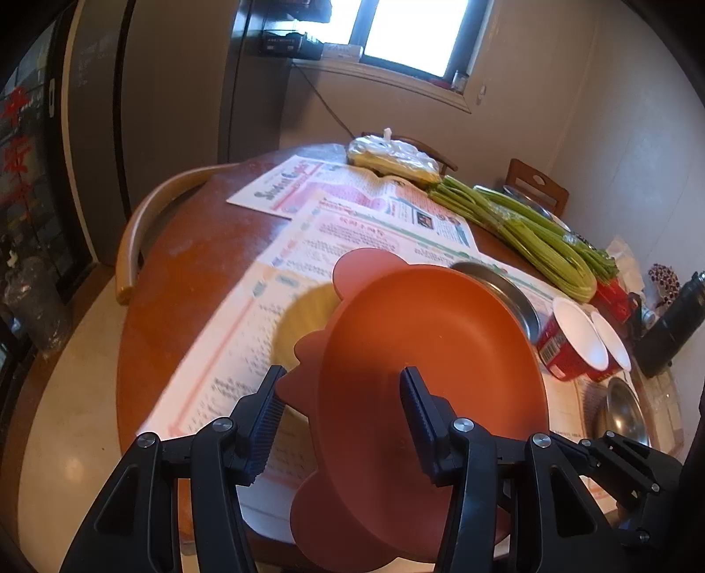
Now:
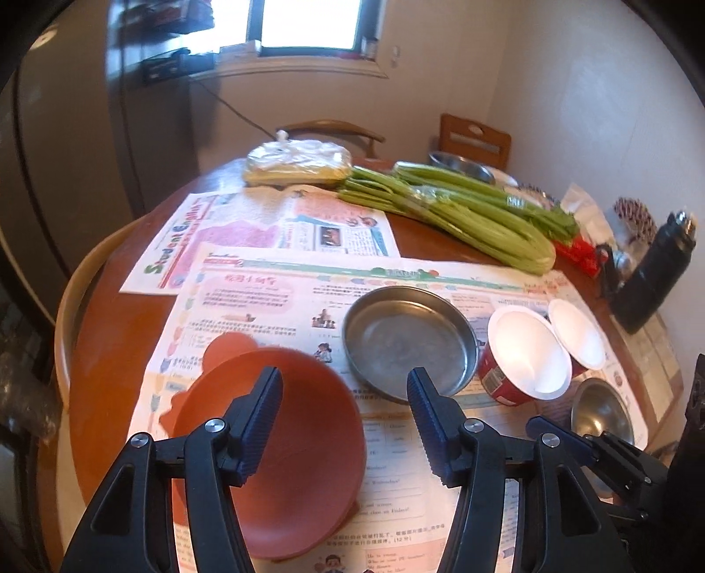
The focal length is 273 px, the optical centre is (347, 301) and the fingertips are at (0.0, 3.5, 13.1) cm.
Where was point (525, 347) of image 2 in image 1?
[577, 329]
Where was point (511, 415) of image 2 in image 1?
[559, 387]
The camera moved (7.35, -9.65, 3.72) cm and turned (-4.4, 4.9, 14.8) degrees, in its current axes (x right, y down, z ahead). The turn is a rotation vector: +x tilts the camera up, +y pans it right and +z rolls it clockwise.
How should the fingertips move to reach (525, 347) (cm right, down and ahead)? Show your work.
In image 1: (577, 329)
Lens distortion: too large to triangulate
Depth ≈ 25.6 cm
Right of the camera ≈ 20.0 cm
Down from the camera ≈ 5.2 cm
Offset = (right, down, depth) - fingertips = (20.0, 5.2, 25.6) - (0.0, 3.5, 13.1) = (20.0, 1.7, 12.5) cm
Between the fingers? no
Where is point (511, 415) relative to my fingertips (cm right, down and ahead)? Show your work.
In image 1: (559, 387)
Lens distortion: too large to triangulate
Depth ≈ 21.8 cm
Right of the camera ≈ 16.3 cm
Down from the camera ≈ 11.3 cm
Offset = (right, down, depth) - fingertips = (16.3, 11.3, 21.8) - (0.0, 3.5, 13.1) = (16.3, 7.8, 8.7) cm
Between the fingers? no
